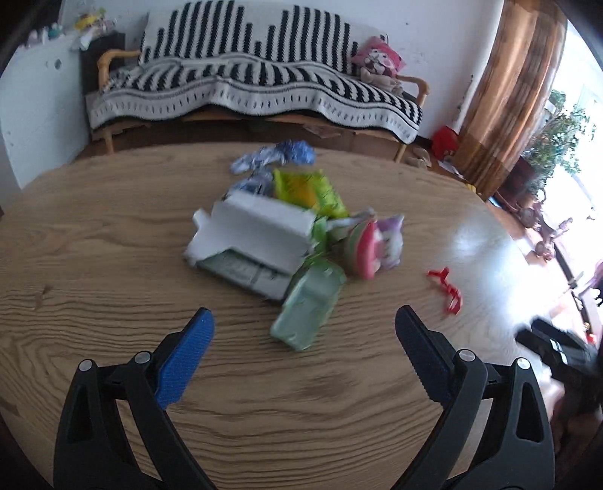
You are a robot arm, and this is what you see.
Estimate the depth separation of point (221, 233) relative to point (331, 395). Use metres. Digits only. 0.045
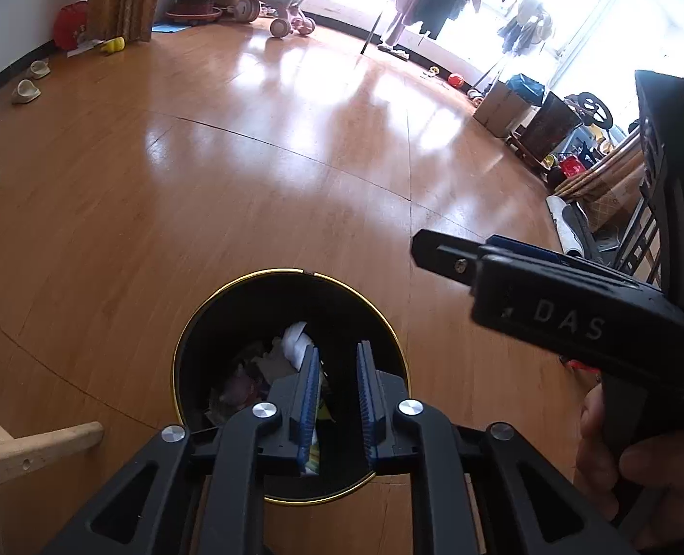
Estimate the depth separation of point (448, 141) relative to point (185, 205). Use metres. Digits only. 0.753
